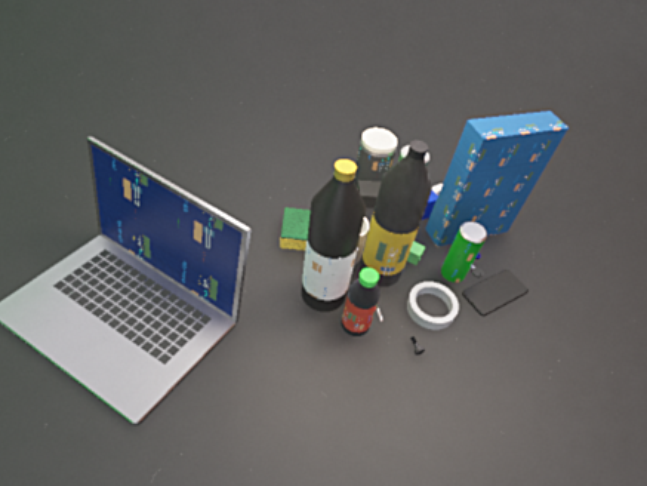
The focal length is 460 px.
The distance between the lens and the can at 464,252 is 88.3 cm.
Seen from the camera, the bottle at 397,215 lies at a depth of 78.3 cm.
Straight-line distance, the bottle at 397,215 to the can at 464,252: 19.0 cm.
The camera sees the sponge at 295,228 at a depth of 96.3 cm.
